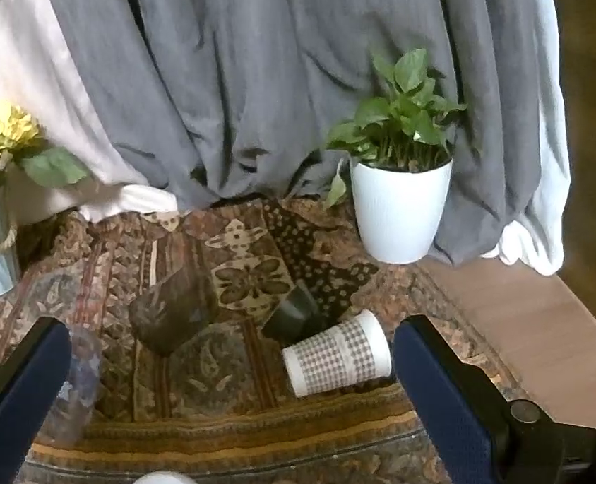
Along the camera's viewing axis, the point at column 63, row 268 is 24.3 in out.
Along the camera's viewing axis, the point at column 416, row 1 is 18.5 in out.
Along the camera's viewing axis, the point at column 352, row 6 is 20.3 in out.
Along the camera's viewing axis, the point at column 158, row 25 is 19.8 in out.
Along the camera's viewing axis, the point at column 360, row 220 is 24.1 in out.
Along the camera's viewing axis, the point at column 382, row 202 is 21.7 in out.
